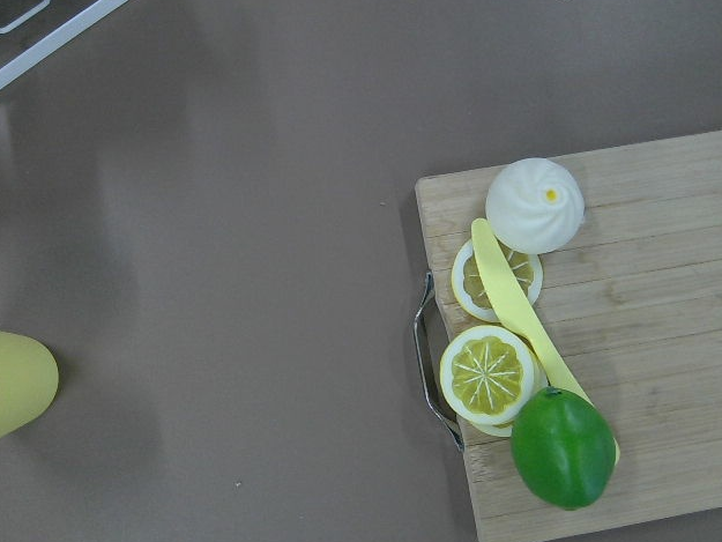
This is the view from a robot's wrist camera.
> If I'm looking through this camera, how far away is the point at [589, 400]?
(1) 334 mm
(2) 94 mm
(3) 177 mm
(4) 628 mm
(1) 334 mm
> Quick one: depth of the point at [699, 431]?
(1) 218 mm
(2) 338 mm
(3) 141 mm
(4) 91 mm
(2) 338 mm
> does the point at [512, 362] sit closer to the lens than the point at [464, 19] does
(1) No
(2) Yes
(2) Yes
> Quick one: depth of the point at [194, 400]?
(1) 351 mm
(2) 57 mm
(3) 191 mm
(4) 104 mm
(1) 351 mm
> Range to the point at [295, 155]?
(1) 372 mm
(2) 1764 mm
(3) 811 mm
(1) 372 mm
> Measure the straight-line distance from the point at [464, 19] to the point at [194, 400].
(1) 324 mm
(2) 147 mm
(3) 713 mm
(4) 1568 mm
(1) 324 mm
